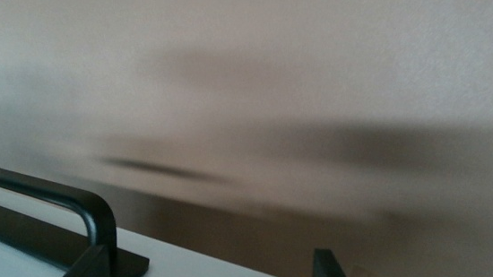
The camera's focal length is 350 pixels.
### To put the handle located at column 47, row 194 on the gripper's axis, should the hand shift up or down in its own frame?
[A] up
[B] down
[A] up

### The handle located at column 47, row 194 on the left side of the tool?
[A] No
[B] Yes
[B] Yes

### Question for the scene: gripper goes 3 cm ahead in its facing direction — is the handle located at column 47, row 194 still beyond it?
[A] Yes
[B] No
[B] No

